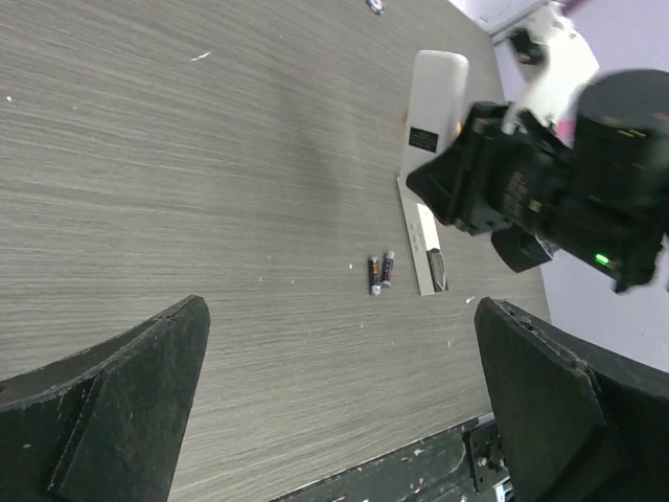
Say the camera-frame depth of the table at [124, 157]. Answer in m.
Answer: 0.335 metres
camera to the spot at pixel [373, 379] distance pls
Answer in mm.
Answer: 457 millimetres
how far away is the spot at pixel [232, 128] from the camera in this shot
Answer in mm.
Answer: 410 millimetres
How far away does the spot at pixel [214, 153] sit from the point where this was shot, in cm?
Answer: 39.0 centimetres
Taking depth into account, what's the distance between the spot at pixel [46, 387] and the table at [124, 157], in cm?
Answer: 29.1 centimetres
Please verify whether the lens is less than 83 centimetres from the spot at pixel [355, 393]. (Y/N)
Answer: Y
